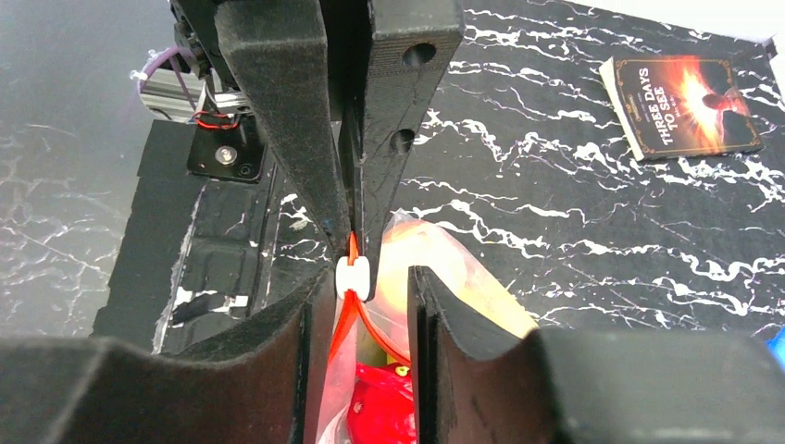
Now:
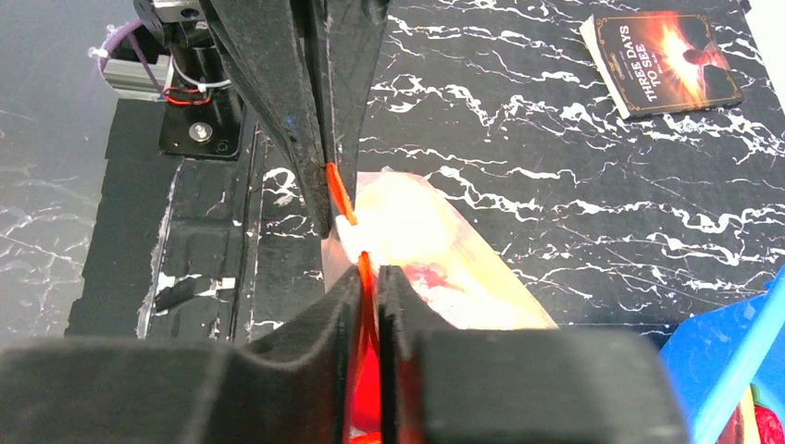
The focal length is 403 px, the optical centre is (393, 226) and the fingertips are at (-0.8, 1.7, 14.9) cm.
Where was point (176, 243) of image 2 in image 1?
[195, 260]
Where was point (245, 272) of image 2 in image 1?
[258, 291]
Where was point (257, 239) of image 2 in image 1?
[271, 260]
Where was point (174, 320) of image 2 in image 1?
[188, 333]
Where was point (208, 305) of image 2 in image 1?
[221, 321]
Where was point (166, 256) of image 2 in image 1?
[185, 272]
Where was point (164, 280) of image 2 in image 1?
[182, 294]
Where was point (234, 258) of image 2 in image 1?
[248, 277]
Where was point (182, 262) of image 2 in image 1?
[200, 278]
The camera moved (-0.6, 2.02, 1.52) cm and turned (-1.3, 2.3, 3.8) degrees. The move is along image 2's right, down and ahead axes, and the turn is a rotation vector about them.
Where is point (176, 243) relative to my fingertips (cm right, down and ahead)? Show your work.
In image 1: (195, 260)
Lens distortion: small
Without the rotation = (195, 260) rotated by (1.3, -2.3, -3.8) degrees = (177, 265)
Parallax in y = 265 - 243 = 22 px
Pixels from centre = 265 - 226 = 39 px
Depth = (focal length × move down - pixels from centre × move ahead) / parallax = (403 × 2.02 - 39 × 1.52) / 22 = (814.06 - 59.28) / 22 = 754.78 / 22 = 34.3 cm
Right of the camera = (x - centre x) × depth / focal length = (176 - 393) × 34.3 / 403 = -18.5 cm
Down from the camera = (y - centre y) × depth / focal length = (243 - 226) × 34.3 / 403 = 1.4 cm
Offset = (right, down, depth) - fingertips = (-18.5, 1.4, 34.3) - (-0.8, 1.7, 14.9) = (-17.7, -0.3, 19.4) cm
Between the fingers? no
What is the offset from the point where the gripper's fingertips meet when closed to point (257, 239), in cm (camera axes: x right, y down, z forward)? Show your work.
In image 1: (271, 260)
Lens distortion: small
Without the rotation = (271, 260) rotated by (1.3, -2.3, -3.8) degrees = (256, 260)
Parallax in y = 260 - 239 = 21 px
Pixels from centre = 260 - 226 = 34 px
Depth = (focal length × move down - pixels from centre × move ahead) / parallax = (403 × 2.02 - 34 × 1.52) / 21 = (814.06 - 51.68) / 21 = 762.38 / 21 = 36.3 cm
Right of the camera = (x - centre x) × depth / focal length = (257 - 393) × 36.3 / 403 = -12.3 cm
Down from the camera = (y - centre y) × depth / focal length = (239 - 226) × 36.3 / 403 = 1.2 cm
Offset = (right, down, depth) - fingertips = (-12.3, 1.2, 36.3) - (-0.8, 1.7, 14.9) = (-11.5, -0.5, 21.4) cm
Between the fingers? no
